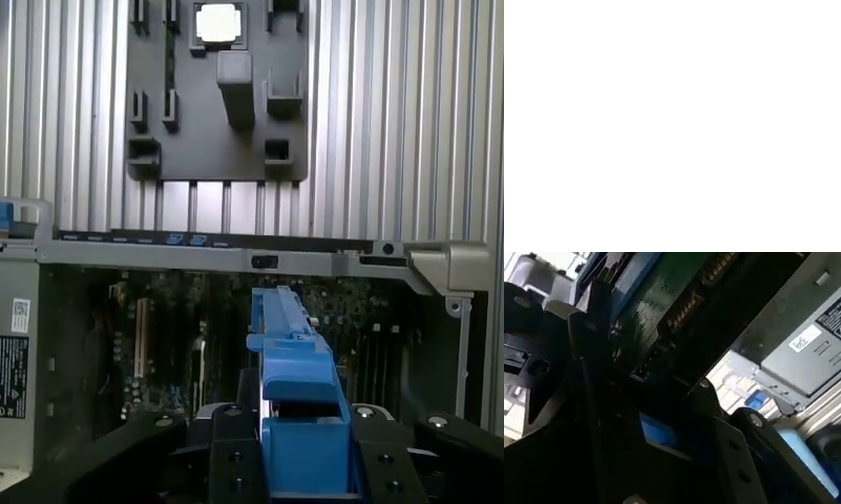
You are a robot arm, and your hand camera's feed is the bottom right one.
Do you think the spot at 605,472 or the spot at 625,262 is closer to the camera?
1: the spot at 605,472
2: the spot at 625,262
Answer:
1
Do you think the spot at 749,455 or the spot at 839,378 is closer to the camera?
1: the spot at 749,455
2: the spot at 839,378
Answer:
1
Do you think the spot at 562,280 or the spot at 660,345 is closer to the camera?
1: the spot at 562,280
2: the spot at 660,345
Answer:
2
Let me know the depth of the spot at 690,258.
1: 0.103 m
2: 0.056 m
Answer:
1
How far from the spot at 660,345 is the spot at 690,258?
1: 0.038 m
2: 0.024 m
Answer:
2
